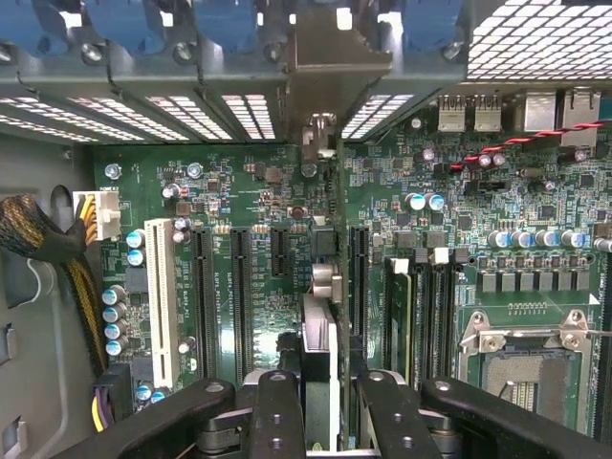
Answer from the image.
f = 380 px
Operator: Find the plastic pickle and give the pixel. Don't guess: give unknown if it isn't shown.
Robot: unknown
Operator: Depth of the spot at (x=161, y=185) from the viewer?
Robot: 19.4 cm
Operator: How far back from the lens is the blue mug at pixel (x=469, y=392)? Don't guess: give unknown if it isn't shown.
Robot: unknown
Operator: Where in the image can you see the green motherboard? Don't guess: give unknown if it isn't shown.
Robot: (x=238, y=192)
